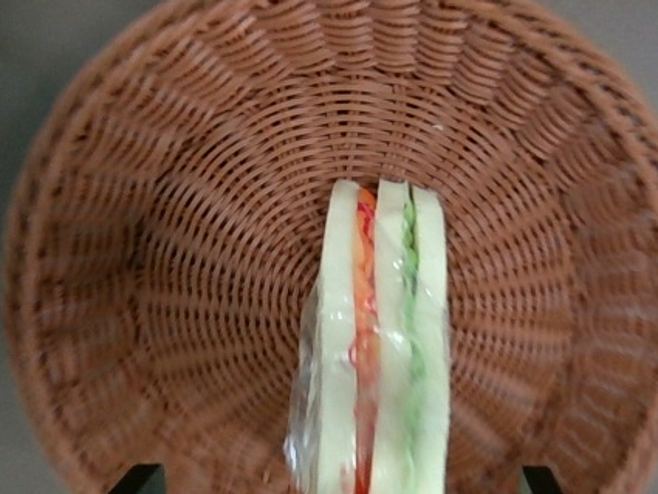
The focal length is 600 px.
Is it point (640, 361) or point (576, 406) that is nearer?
point (640, 361)

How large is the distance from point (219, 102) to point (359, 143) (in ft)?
0.216

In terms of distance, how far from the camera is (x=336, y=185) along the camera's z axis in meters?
0.269

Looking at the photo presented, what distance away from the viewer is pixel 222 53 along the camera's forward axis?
0.257 meters

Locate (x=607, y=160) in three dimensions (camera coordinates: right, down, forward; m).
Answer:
(0.116, -0.036, 0.241)

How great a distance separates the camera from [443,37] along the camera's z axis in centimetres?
24.6

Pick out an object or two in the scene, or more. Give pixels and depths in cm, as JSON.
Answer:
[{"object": "basket", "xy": [155, 260], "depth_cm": 29.7}, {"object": "sandwich", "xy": [378, 370], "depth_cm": 22.1}]

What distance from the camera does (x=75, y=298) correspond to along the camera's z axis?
27.9 centimetres

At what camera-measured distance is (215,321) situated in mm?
299

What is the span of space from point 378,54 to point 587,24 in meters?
0.101

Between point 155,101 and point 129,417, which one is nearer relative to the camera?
point 155,101

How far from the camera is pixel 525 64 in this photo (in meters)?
0.238

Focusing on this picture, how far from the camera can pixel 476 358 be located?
292 millimetres

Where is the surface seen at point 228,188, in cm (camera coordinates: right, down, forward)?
(-4.6, -2.7, 29.0)

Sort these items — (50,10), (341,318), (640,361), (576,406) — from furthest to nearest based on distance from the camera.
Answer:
(50,10) > (576,406) > (640,361) > (341,318)

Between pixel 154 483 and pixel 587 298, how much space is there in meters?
0.215

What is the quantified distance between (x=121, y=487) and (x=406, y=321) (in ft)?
0.408

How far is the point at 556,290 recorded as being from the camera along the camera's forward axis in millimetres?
281
